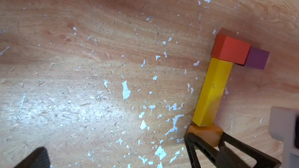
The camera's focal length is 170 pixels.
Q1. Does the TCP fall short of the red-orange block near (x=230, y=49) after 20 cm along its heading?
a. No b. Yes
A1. a. No

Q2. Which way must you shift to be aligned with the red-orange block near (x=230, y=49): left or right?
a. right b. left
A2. a. right

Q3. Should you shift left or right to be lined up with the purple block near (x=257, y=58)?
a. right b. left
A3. a. right

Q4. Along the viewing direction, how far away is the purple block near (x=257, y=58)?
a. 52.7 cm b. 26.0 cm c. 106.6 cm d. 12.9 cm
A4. b. 26.0 cm

